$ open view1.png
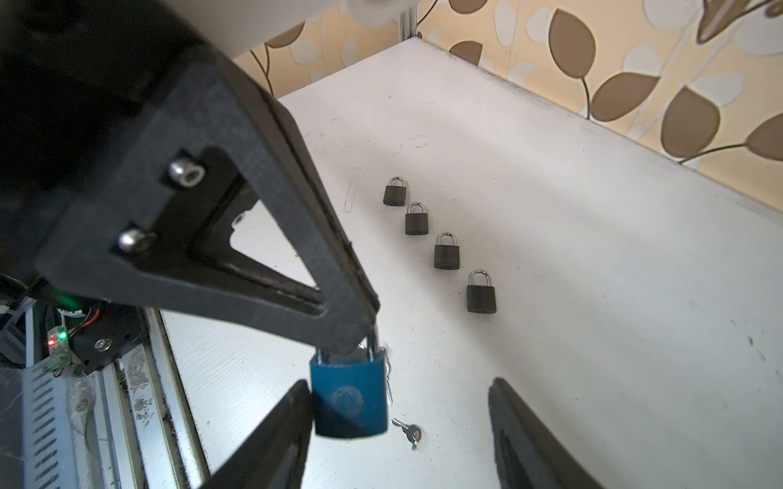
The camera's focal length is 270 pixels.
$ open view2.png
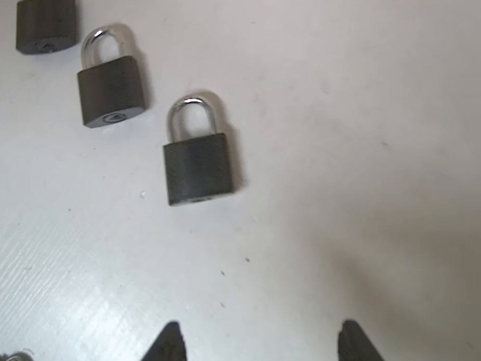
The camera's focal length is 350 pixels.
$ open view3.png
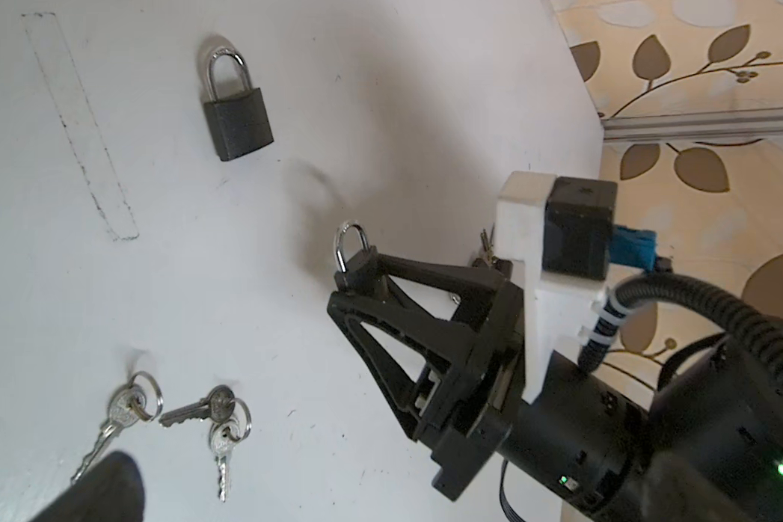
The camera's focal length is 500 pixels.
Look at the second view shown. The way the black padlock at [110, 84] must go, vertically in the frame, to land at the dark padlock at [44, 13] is up.
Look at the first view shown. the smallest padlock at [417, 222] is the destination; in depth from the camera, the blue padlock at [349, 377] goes farther
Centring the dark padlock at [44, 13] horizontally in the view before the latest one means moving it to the right.
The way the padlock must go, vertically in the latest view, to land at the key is down.
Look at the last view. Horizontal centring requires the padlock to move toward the right.
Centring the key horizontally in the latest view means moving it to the right.
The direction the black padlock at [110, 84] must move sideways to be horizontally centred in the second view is right.
